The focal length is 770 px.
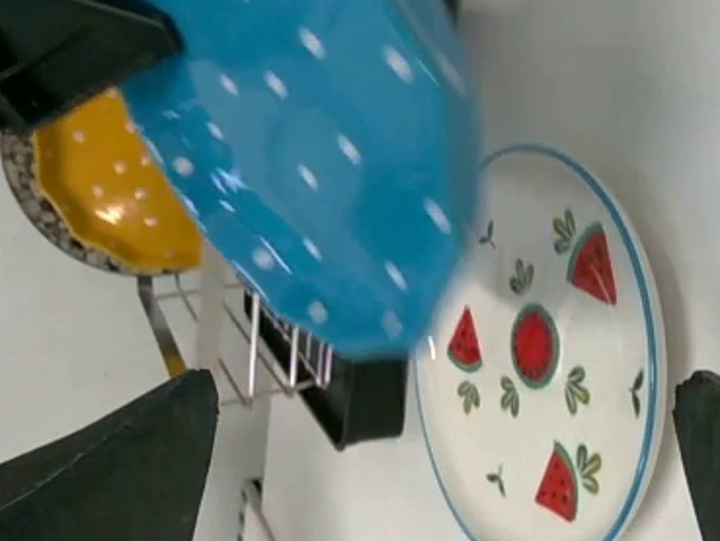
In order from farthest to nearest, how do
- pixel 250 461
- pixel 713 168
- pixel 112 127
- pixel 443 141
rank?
pixel 250 461
pixel 112 127
pixel 713 168
pixel 443 141

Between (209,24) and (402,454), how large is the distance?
33.6 centimetres

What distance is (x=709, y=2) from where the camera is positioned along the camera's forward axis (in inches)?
10.69

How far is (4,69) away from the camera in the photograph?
0.331 meters

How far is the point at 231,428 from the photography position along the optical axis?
913 mm

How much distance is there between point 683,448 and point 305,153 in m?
0.159

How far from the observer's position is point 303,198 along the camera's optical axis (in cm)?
27.0

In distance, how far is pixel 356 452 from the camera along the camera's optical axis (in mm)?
603

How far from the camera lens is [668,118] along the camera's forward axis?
292 mm

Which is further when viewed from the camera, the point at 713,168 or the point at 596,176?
the point at 596,176

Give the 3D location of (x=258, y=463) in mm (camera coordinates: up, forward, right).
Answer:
(-230, 933, -119)

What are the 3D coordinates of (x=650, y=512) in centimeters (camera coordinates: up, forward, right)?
(-9.8, 29.8, 11.7)

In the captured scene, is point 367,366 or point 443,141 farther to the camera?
point 367,366

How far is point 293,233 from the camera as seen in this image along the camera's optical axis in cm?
28.6

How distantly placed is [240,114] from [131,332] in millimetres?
607

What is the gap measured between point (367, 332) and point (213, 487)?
0.717 m

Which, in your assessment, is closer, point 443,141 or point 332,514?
point 443,141

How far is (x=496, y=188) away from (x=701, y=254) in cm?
13.8

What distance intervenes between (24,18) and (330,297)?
0.165 meters

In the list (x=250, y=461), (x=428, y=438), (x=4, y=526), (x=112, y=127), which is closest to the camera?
(x=4, y=526)

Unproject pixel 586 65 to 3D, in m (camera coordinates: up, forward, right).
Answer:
(0.094, 0.341, 0.103)

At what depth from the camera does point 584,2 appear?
344 millimetres

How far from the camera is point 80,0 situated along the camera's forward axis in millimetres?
304
